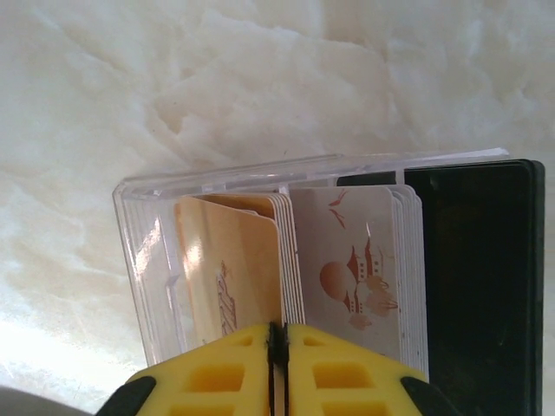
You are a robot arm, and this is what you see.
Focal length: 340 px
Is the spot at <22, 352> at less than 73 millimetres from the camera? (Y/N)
N
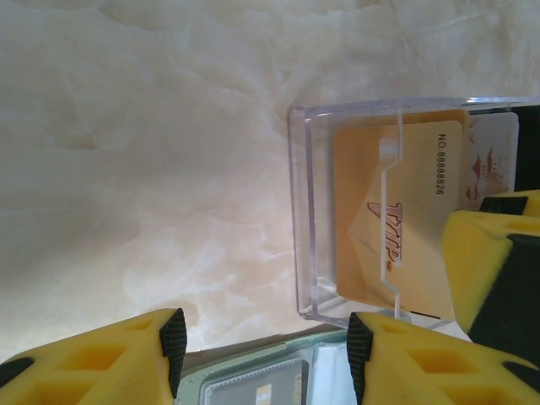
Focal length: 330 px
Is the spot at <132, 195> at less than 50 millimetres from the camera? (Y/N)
N
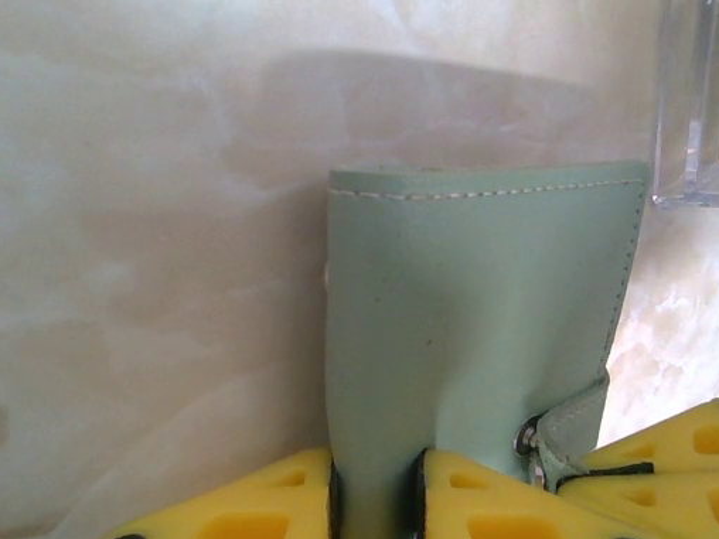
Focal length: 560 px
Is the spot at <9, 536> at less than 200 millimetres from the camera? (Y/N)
Y
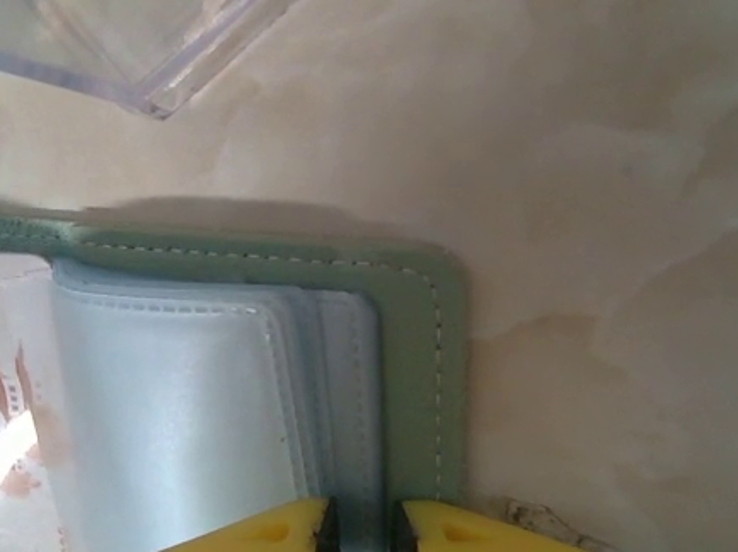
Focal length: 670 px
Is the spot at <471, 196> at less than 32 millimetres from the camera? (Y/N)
N
